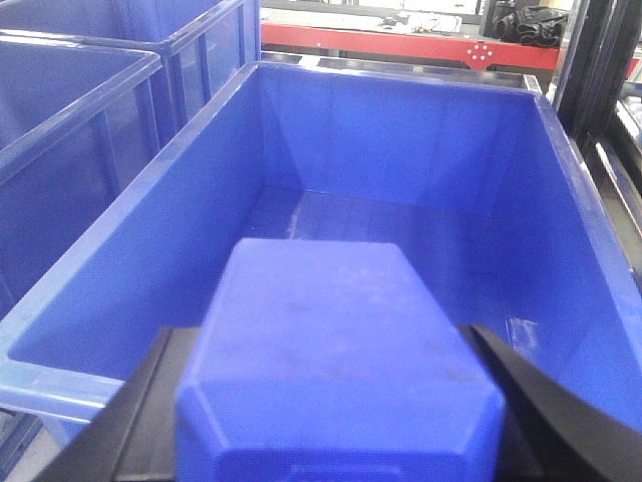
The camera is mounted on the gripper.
closer one (the point at (177,458), the point at (502,336)) ... the point at (177,458)
straight-line distance the point at (502,336) to the point at (593,439) ... 0.440 m
3D dist the point at (175,243) to the point at (177,458) ... 0.370 m
